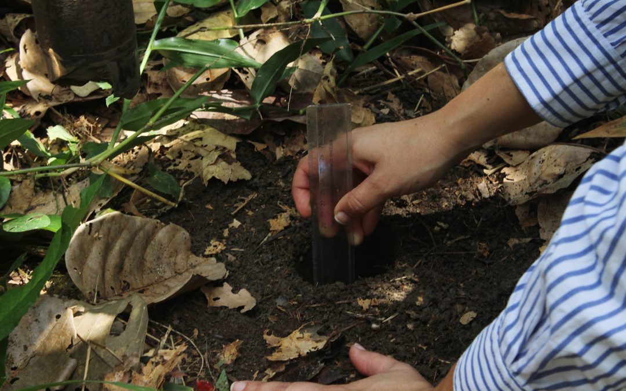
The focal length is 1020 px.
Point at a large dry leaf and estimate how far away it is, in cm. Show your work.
Location: (136, 259)
Endpoints: (66, 252), (225, 268)
Size in pixels = sqrt((225 - 66)^2 + (268 - 252)^2) = 160 px
Physical size: about 13.5 cm
Distance from the camera = focal length * physical size / size in pixels = 1020 * 13.5 / 160 = 86.1 cm
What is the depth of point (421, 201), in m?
0.941
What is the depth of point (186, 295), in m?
0.860
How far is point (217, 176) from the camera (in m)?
0.947
